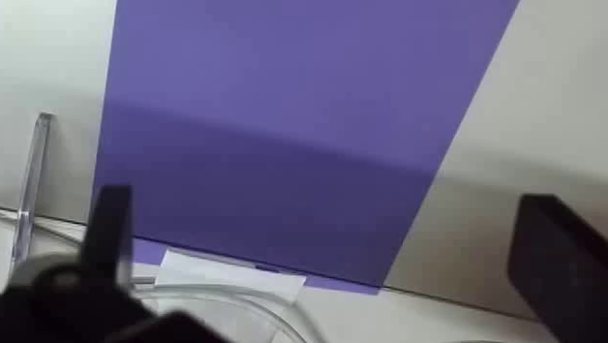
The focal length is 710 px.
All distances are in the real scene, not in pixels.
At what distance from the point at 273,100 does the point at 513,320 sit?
1.107ft

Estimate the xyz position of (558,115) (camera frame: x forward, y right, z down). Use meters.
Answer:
(0.560, 0.185, -0.042)

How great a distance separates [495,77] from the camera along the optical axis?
20.93 inches

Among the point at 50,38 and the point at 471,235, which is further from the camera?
the point at 471,235

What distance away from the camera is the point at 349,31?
493mm

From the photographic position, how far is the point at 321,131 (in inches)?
21.37

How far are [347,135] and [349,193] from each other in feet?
0.190

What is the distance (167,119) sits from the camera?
519 millimetres

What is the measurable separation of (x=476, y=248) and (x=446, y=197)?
68 millimetres

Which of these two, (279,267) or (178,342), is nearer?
(178,342)

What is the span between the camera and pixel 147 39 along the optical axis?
47.6 centimetres

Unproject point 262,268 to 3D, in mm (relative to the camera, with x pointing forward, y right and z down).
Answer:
(626, -37, 85)

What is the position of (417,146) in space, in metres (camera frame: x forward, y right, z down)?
(0.563, 0.085, -0.019)

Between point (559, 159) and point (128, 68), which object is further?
point (559, 159)

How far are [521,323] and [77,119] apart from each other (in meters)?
0.451

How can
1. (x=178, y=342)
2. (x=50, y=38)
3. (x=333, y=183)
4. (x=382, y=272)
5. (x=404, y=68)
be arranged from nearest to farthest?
(x=178, y=342)
(x=50, y=38)
(x=404, y=68)
(x=333, y=183)
(x=382, y=272)

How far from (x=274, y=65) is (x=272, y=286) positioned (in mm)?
224

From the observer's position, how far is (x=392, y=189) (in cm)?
58.7

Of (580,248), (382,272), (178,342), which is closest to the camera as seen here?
(178,342)

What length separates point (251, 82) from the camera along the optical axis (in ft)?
1.667

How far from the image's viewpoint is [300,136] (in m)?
0.543

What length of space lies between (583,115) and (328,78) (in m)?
0.194

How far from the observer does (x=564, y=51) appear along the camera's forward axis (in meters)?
0.525
